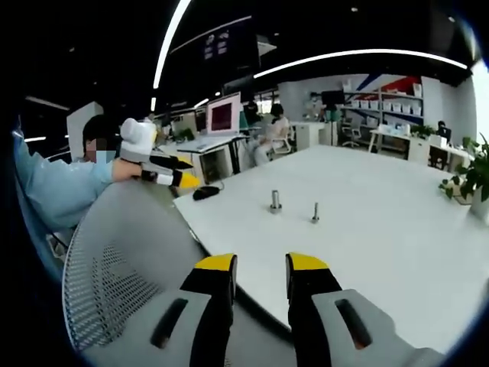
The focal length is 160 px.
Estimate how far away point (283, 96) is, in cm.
595.4
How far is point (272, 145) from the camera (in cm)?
235.7
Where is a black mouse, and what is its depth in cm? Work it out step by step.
Pixel: (202, 193)
Edge pixels: (192, 196), (218, 187)
Span in the image = √((218 − 192)² + (196 − 187)²) = 28 px
Physical span ≈ 10.8 cm
Distance from the camera = focal length × physical span / span in the image = 160 × 10.8 / 28 = 61.7 cm
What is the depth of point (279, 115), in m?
2.47
